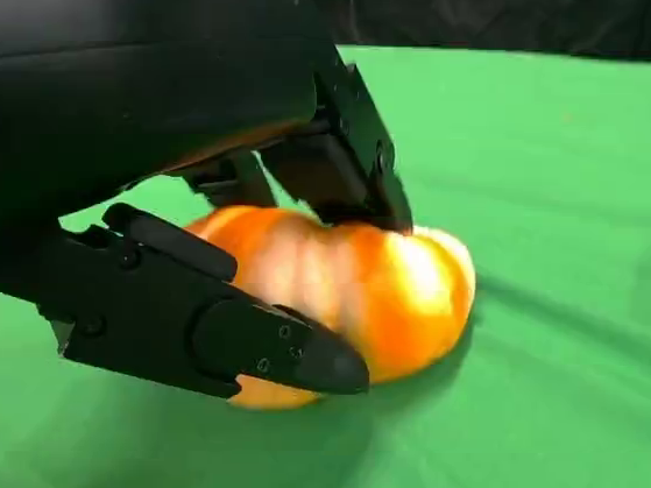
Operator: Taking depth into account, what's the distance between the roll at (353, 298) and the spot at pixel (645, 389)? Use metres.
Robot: 0.096
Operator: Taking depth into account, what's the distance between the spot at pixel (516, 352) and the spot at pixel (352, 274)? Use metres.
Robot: 0.068
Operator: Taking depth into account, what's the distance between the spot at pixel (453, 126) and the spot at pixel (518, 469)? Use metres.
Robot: 0.224
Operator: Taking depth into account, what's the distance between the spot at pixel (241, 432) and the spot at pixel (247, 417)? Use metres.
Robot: 0.006
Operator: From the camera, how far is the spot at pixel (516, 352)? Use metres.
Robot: 0.159
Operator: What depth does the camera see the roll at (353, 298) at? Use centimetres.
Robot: 13.8
